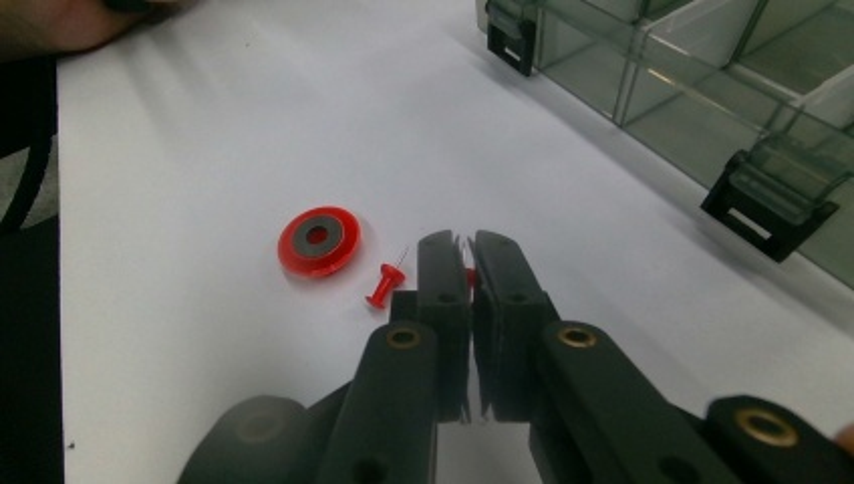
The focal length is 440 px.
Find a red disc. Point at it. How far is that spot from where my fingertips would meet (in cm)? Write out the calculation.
Where the fingertips would meet: pixel (460, 267), depth ≈ 11.2 cm
Red disc: pixel (319, 238), depth ≈ 15.2 cm
Forward = object depth - fingertip depth = 15.2 - 11.2 = 4.0 cm
Right of the fingertips ≈ -4.6 cm
Down from the fingertips ≈ -0.7 cm
Total distance = sqrt(forward^2 + right^2 + down^2) = sqrt(4.0^2 + (-4.6)^2 + (-0.7)^2) = 6.1 cm
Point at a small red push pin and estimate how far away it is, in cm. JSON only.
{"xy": [393, 279], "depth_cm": 14.0}
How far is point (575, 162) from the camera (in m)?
0.165
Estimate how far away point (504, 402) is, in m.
0.075
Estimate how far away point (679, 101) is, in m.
0.136
